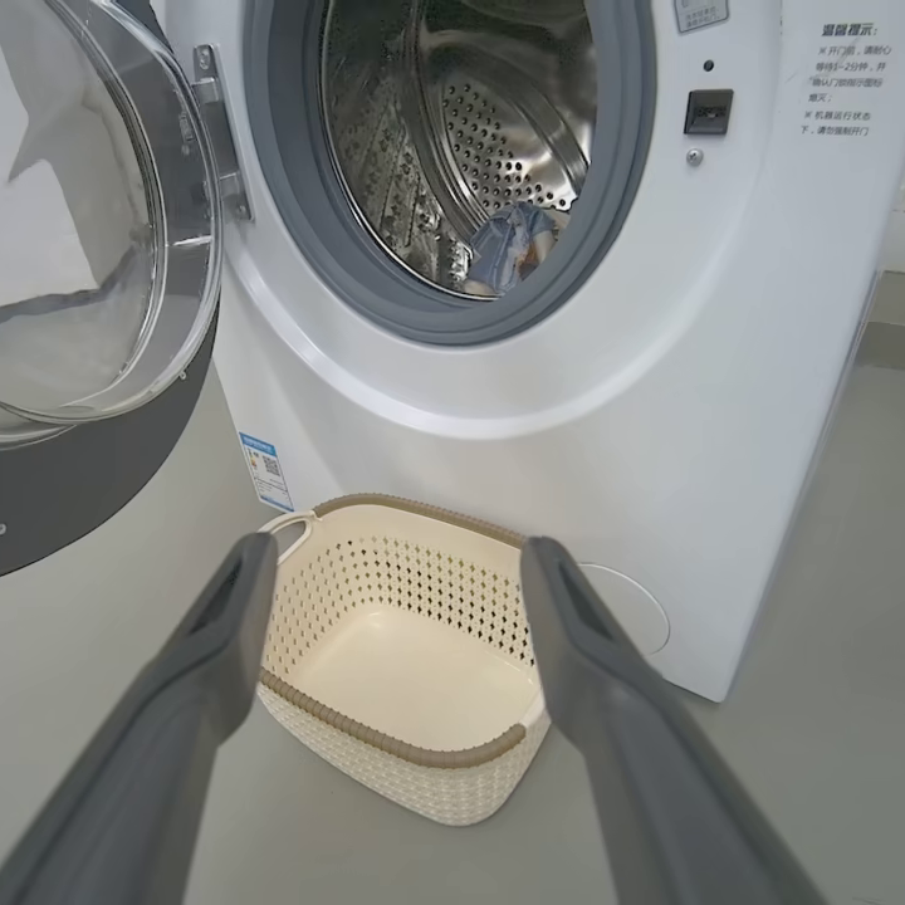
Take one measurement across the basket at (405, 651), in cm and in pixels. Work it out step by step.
Real span: about 24.0 cm
Opposite edges: (401, 805), (409, 502)
Span in the image = sqrt((409 - 401)^2 + (805 - 502)^2) = 303 px
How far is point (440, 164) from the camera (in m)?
0.664
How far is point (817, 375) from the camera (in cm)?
31.7
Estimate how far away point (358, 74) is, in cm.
56.0
